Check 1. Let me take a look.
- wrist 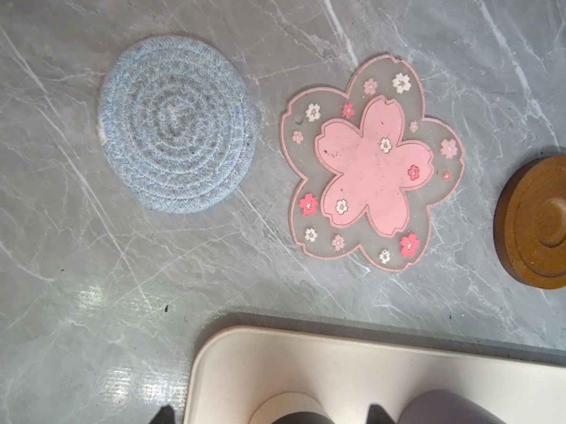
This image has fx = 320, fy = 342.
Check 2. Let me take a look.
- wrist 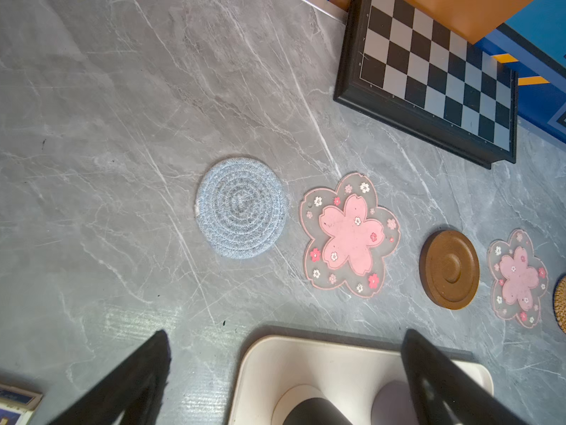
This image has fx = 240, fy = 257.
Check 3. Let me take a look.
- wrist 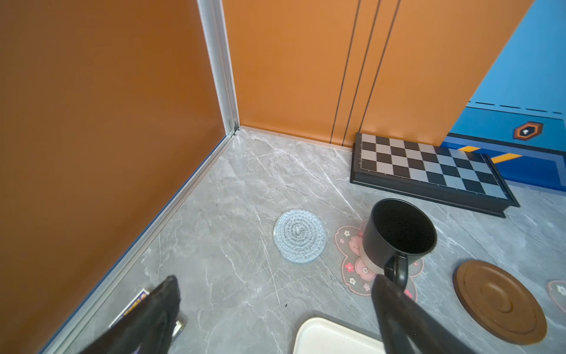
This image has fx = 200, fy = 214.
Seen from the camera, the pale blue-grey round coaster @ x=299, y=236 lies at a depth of 0.390 metres.
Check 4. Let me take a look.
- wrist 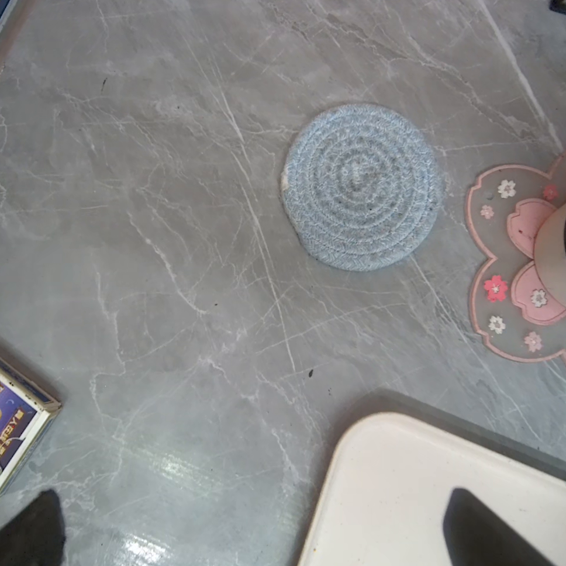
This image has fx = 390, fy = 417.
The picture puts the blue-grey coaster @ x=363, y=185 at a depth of 0.259 metres.
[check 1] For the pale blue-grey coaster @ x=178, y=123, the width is 0.104 metres.
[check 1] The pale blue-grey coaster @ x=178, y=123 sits 0.218 metres from the camera.
